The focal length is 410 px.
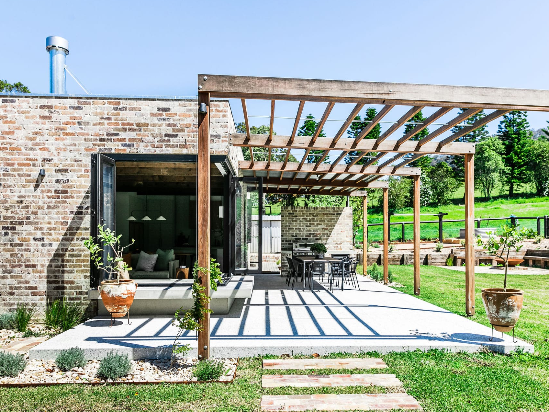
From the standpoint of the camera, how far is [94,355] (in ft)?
14.5

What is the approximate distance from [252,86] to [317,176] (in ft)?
21.7

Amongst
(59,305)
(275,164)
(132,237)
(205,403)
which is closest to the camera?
(205,403)

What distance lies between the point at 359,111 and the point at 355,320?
9.71ft

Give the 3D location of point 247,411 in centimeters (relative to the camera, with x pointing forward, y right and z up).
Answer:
(314, -20, -159)

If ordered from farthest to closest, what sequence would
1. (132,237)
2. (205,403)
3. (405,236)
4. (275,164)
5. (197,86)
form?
(405,236), (132,237), (275,164), (197,86), (205,403)

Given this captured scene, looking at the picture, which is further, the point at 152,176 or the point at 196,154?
the point at 152,176

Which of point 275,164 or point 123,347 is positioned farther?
point 275,164

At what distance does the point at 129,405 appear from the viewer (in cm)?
331

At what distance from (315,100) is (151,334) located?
340cm

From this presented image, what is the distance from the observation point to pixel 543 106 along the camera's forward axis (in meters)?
4.35

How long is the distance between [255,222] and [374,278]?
4.18 meters

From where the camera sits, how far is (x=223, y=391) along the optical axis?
3515 mm

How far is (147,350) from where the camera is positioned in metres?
4.36

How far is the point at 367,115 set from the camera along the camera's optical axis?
27956mm

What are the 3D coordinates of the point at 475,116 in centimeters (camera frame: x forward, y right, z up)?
(3447, 1728, 767)

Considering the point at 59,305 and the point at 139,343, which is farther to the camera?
the point at 59,305

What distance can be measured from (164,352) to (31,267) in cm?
317

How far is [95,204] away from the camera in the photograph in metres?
5.86

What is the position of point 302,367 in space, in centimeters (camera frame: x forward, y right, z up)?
(405, 28, -161)

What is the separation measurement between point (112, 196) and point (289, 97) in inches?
141

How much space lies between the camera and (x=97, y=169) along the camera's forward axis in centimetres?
593

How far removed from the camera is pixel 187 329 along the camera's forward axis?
3.95 metres
